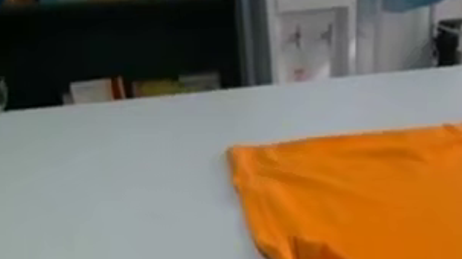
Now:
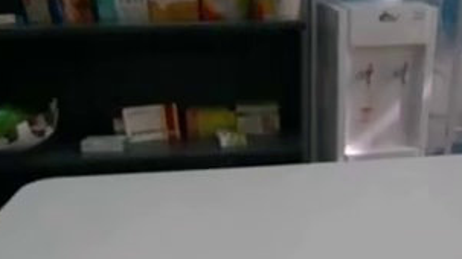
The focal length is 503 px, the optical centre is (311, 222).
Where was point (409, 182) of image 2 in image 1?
[299, 95]
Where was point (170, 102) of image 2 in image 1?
[115, 76]
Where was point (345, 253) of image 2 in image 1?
[240, 137]
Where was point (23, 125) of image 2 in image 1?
out of view
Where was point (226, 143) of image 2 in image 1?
hidden
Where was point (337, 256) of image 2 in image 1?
[234, 139]
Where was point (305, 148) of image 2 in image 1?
hidden
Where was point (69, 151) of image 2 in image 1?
hidden
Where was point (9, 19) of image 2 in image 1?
out of view
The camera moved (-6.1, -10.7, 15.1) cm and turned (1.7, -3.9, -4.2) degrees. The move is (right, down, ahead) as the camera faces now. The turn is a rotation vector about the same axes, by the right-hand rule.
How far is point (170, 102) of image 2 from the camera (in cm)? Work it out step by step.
Match in image 1: (115, 76)
Lens distortion: small
Without the rotation = (115, 76) rotated by (-1.7, 3.9, 4.2) degrees = (165, 83)
Disparity in y = 83 - 102 = -19 px
Pixels from centre = 83 - 222 = -139 px
Depth = (focal length * move down - pixels from centre * move ahead) / disparity = (503 * (-10.7) - (-139) * 15.1) / (-19) = (-5382.1 - (-2098.9)) / (-19) = -3283.2 / (-19) = 172.8 cm
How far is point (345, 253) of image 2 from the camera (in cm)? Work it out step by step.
Match in image 1: (240, 137)
Lens distortion: small
Without the rotation = (240, 137) rotated by (-1.7, 3.9, 4.2) degrees = (281, 149)
Disparity in y = 149 - 253 = -104 px
Pixels from centre = 149 - 222 = -73 px
Depth = (focal length * move down - pixels from centre * move ahead) / disparity = (503 * (-10.7) - (-73) * 15.1) / (-104) = (-5382.1 - (-1102.3)) / (-104) = -4279.8 / (-104) = 41.2 cm
